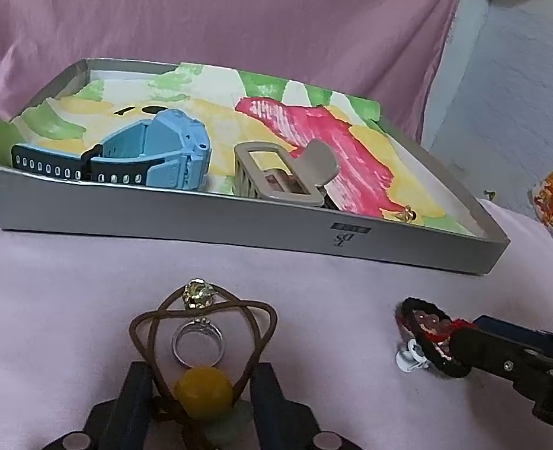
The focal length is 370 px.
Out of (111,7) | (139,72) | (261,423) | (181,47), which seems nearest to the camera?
(261,423)

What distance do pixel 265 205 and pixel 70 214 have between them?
90mm

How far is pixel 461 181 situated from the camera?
4.287 ft

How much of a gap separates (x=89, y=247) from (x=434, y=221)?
0.879 ft

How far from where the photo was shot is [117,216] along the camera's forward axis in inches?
6.11

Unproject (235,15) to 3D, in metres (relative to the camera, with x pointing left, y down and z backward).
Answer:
(0.079, -0.558, -0.849)

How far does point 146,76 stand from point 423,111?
1.135 meters

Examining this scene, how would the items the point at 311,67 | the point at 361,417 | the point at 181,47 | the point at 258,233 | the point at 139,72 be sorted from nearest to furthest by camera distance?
the point at 361,417 → the point at 258,233 → the point at 139,72 → the point at 181,47 → the point at 311,67

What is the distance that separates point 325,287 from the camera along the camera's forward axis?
186 mm

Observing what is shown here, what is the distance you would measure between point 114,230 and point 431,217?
0.258 metres

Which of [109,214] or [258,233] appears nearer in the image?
[109,214]

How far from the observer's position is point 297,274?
186 millimetres

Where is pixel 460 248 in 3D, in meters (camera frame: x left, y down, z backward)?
(-0.127, 0.011, -0.226)

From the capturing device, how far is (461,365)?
0.154m

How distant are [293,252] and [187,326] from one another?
0.256ft

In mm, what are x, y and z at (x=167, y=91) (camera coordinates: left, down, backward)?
(101, -136, -335)

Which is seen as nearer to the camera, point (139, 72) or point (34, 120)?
point (34, 120)

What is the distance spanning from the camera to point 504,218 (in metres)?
0.420

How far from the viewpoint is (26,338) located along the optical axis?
107 millimetres

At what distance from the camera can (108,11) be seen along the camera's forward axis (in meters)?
0.708

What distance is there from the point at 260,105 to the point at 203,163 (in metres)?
0.203

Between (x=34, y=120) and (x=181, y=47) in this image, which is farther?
(x=181, y=47)

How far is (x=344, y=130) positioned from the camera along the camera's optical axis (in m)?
0.387
